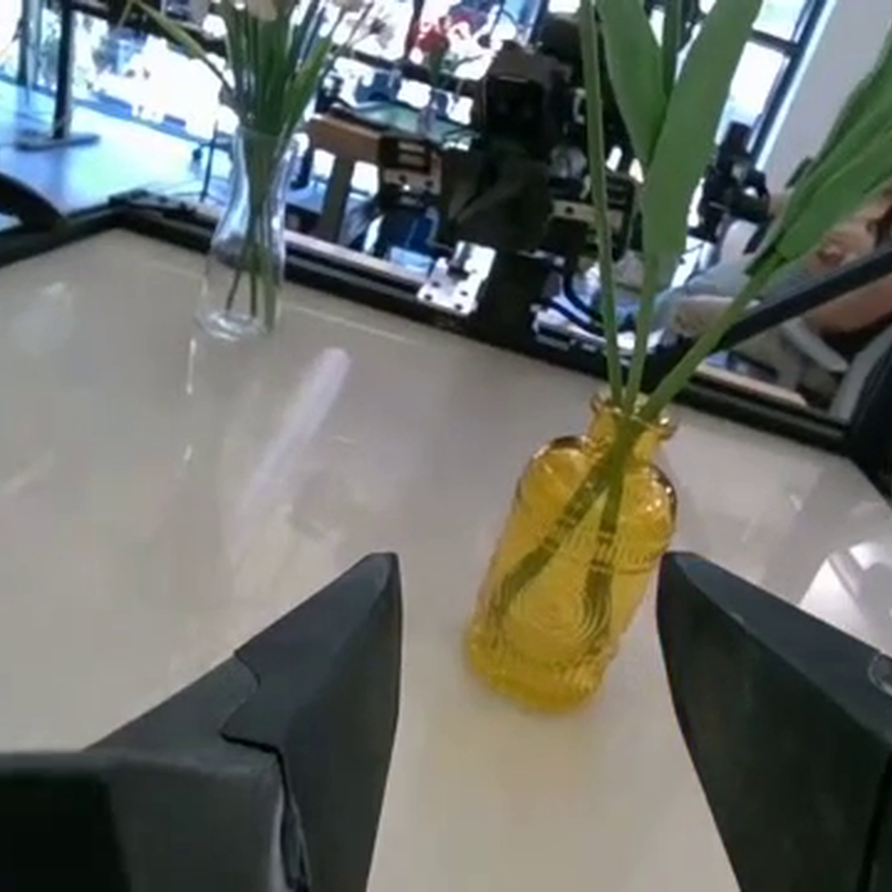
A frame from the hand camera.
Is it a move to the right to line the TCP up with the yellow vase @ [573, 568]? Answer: yes
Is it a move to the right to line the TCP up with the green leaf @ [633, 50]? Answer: yes
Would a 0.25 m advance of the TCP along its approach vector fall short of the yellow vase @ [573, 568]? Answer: no
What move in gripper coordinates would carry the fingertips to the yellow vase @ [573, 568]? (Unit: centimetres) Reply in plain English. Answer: The TCP reaches the yellow vase @ [573, 568] after a tool-frame translation of 3.5 cm right, 9.4 cm down and 18.3 cm forward.
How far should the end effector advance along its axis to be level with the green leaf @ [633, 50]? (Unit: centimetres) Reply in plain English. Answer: Along the tool axis, the green leaf @ [633, 50] sits beyond the tool tip by 13.7 cm.
